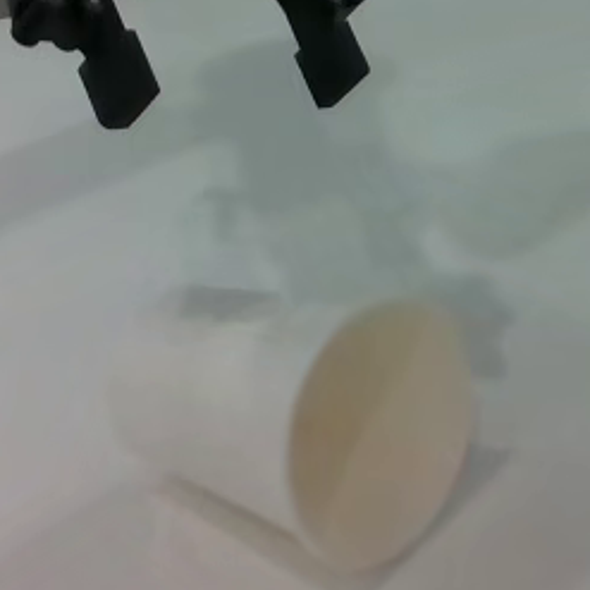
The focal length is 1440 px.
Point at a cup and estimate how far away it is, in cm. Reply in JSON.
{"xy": [323, 421], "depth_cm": 36.2}
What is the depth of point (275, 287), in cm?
51.7
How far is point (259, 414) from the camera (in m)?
0.36
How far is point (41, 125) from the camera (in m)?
0.65
